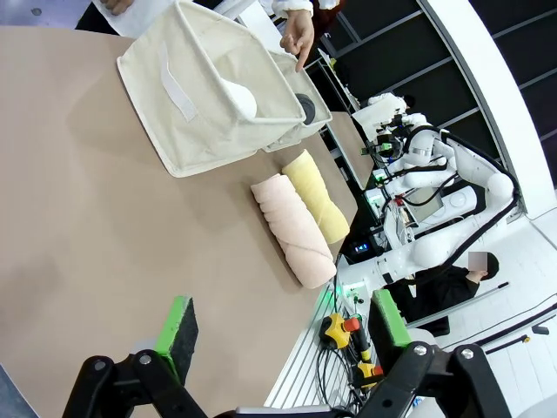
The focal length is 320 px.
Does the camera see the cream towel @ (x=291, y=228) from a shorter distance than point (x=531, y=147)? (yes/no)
Yes
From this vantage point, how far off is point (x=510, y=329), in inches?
23.4
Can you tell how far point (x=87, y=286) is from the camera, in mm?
248
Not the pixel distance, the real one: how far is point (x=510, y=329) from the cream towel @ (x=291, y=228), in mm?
612
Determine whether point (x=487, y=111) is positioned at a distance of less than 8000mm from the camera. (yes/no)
Yes
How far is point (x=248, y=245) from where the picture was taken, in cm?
49.4
